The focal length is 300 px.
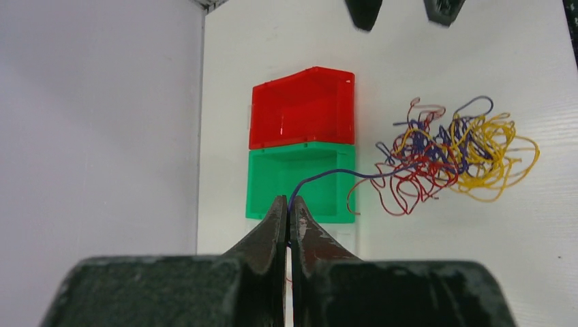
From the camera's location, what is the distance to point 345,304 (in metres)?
0.030

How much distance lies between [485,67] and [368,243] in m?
0.297

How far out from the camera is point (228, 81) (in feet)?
2.349

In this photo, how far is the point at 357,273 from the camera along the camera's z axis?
1.28 inches

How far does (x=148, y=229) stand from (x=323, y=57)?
517 mm

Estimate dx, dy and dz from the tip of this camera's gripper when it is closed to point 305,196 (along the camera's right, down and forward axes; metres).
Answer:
(0.022, 0.040, 0.386)

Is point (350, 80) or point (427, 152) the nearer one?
point (427, 152)

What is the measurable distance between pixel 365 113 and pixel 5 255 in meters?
0.617

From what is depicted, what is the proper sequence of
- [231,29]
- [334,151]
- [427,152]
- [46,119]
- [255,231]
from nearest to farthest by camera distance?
[255,231], [427,152], [334,151], [46,119], [231,29]

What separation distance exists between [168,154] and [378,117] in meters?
0.500

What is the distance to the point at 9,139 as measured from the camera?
48.4 centimetres

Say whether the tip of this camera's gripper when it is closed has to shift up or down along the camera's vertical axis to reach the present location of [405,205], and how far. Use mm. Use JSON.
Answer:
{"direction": "down", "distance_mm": 41}

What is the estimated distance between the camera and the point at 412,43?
1.493 ft

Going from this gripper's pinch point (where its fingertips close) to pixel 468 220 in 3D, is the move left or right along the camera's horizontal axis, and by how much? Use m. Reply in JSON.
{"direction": "right", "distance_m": 0.229}

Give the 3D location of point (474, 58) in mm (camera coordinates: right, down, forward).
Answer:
(249, -145, 400)

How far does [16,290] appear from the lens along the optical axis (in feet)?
1.522

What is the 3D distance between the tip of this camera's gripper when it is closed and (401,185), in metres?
0.330

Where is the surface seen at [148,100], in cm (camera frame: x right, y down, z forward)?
(-34.1, -15.0, 68.6)

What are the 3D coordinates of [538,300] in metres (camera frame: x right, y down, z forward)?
(0.277, 0.154, 0.329)

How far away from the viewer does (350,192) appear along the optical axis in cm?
45.1

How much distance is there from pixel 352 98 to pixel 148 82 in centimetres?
49.7

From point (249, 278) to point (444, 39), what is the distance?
19.37 inches

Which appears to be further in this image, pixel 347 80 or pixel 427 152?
pixel 347 80

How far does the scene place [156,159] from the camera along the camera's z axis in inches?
26.82

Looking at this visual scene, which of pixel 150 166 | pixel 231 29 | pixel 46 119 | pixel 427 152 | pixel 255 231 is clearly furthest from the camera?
pixel 231 29

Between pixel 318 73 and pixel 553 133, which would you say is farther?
pixel 318 73

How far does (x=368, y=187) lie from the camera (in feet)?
1.532
